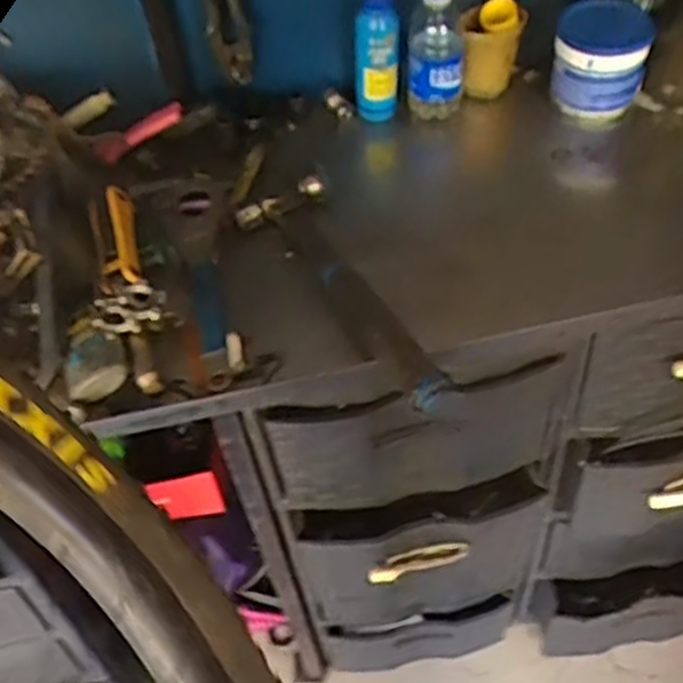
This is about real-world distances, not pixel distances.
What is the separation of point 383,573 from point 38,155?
1.957 ft

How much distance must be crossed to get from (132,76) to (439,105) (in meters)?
0.358

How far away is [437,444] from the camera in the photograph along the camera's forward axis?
85.5 centimetres

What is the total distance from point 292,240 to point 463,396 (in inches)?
9.38

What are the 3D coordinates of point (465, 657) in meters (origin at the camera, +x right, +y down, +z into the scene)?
(0.207, 0.530, 1.348)

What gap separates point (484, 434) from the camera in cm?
86.8

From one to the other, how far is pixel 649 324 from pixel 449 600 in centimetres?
59.2

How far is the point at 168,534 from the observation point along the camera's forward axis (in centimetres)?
49.6

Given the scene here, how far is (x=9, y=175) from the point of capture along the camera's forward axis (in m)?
0.782

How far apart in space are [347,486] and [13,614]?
18.25 inches

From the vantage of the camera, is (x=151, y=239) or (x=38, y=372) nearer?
(x=38, y=372)

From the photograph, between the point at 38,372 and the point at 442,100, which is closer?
the point at 38,372

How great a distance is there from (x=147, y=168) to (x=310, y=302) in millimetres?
269

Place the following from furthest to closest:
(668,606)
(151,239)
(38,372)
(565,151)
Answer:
(668,606)
(565,151)
(151,239)
(38,372)

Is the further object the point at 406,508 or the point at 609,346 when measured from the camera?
the point at 406,508

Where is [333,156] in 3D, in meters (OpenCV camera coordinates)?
(-0.010, -0.229, 0.995)

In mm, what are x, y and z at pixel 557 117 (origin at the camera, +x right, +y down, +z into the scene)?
(256, -265, 957)

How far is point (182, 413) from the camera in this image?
2.345ft

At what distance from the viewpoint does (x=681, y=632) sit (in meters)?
1.297

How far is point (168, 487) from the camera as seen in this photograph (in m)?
1.266

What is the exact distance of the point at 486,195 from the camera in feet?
3.473

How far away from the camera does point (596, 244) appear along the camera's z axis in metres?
1.171

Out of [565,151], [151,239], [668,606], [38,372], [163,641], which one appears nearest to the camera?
[163,641]
